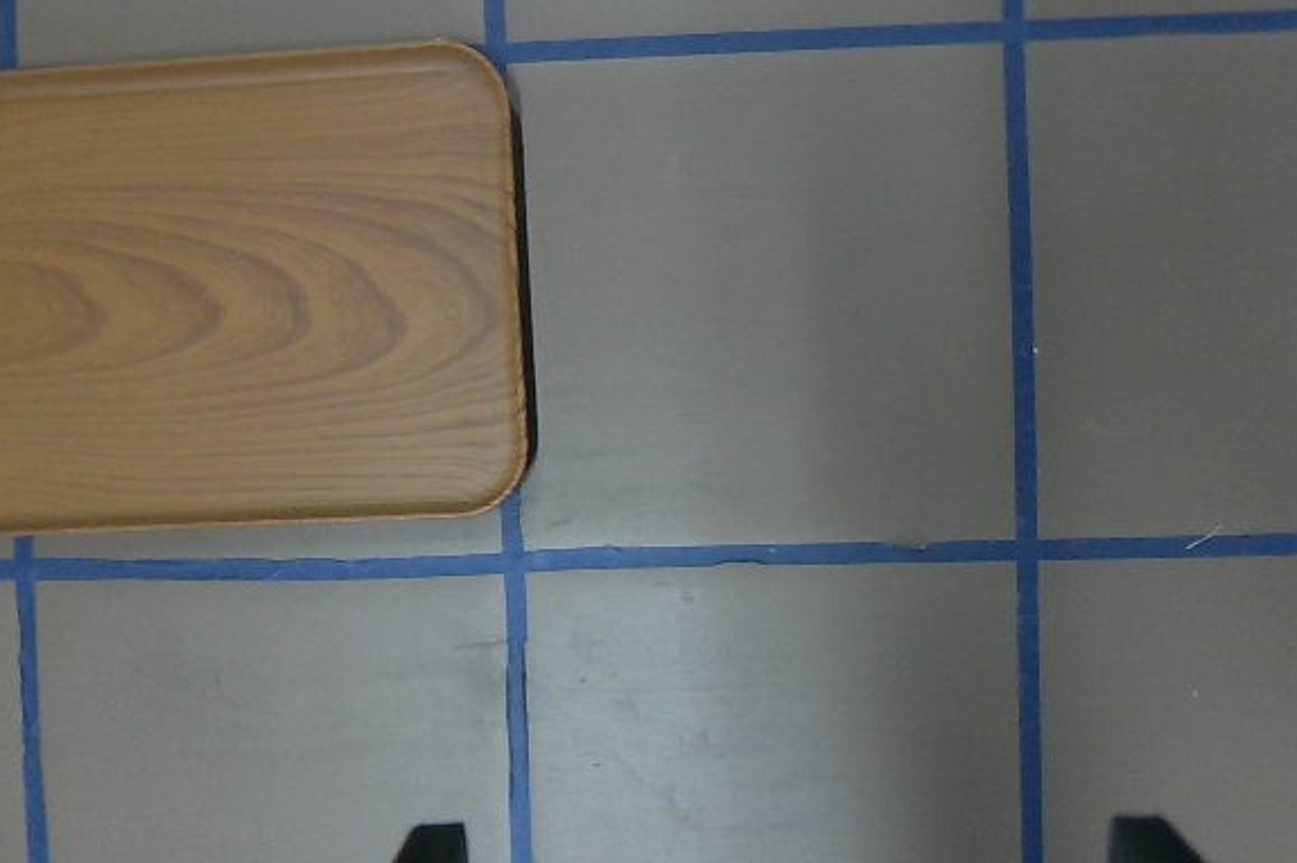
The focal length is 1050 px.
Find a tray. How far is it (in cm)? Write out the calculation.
Position in the image: (222, 285)
Endpoints: (234, 56), (253, 521)
Apparent size = sqrt((253 - 234)**2 + (521 - 56)**2) = 465 px
Physical size ~ 22.1 cm
Depth = focal length * physical size / apparent size = 1050 * 22.1 / 465 = 49.9 cm
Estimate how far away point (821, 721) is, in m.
0.494
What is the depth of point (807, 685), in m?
0.493
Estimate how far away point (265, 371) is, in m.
0.499
